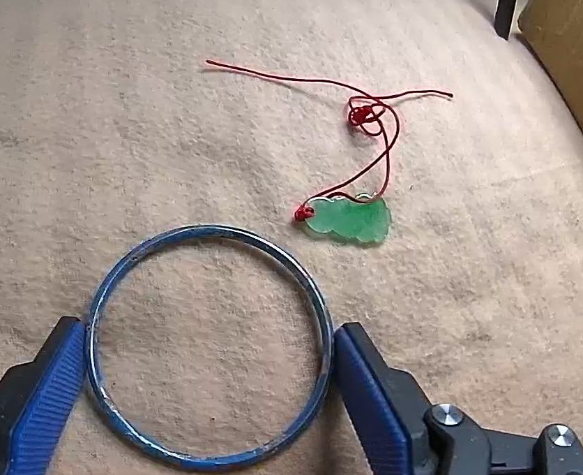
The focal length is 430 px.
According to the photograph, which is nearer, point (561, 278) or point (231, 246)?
point (231, 246)

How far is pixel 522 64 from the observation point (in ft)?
0.761

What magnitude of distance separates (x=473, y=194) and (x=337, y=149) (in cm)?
6.1

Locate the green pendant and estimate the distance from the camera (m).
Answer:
(349, 223), 0.144 m

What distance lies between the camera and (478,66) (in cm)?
21.2

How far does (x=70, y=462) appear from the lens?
0.302ft

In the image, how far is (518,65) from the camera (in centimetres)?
22.9

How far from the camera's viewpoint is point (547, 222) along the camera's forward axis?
0.174 metres

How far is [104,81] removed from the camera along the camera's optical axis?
0.474 ft

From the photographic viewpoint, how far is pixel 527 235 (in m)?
0.167

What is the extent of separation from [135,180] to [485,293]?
130 mm

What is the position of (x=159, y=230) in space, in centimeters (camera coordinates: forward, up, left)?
(12.6, 0.2, 4.0)

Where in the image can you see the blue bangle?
[206, 348]

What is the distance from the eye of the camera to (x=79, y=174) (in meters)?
0.127

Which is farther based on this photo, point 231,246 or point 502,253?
point 502,253

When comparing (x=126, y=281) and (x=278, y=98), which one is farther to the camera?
(x=278, y=98)

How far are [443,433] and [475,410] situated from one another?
2.58 inches

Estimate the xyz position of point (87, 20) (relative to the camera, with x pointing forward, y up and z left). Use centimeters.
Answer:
(15.6, 9.6, 8.6)

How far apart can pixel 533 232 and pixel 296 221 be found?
0.110 metres
